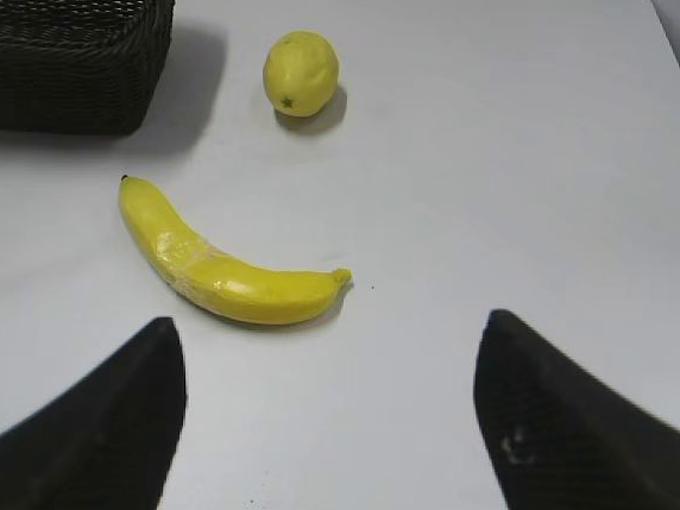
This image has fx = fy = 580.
Q1. Could you check if the point at (344, 68) is closer to the camera than 80 centimeters?
A1. Yes.

Q2. Estimate how far from the lens the point at (118, 130) is. I need it in centimeters. A rough figure will do.
A2. 47

Q3. Depth reading at the point at (646, 463) in centimeters? A rough figure will do.
A3. 7

Q4. The point at (346, 143) or the point at (306, 429), which one's closer?
A4. point at (306, 429)

